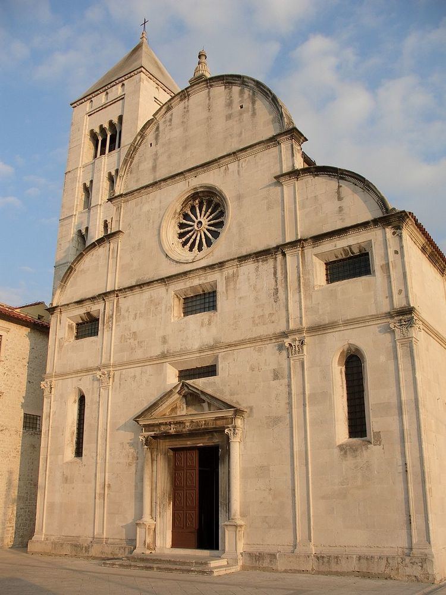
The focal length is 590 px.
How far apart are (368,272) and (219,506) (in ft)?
25.2

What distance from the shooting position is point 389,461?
13.9 meters

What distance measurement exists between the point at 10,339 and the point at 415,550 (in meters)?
17.2

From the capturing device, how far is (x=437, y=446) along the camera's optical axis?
47.8ft

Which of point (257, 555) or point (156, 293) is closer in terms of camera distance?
point (257, 555)

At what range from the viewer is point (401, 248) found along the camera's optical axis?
15.4m

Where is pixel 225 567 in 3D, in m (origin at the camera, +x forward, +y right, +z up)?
(14.66, 0.07, -6.66)

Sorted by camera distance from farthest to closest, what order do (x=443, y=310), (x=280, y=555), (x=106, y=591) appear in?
1. (x=443, y=310)
2. (x=280, y=555)
3. (x=106, y=591)

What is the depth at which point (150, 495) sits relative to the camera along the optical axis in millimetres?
17547

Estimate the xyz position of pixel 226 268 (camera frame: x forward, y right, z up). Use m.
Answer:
(18.52, 0.10, 0.90)

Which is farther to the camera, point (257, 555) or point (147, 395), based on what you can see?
point (147, 395)

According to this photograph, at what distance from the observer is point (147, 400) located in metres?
18.9

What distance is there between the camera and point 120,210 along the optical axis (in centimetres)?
2261

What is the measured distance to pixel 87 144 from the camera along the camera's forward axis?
39.3 metres

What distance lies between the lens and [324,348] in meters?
15.8

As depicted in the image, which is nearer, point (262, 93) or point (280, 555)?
point (280, 555)

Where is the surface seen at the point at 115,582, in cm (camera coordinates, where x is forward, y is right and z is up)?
(1320, -240, -632)

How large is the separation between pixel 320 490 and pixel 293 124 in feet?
35.9

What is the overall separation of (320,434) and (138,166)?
12.8 meters

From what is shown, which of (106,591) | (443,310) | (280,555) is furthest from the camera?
(443,310)

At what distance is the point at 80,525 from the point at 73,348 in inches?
238

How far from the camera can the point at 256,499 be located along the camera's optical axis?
1566cm

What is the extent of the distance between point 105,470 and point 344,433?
26.5 ft
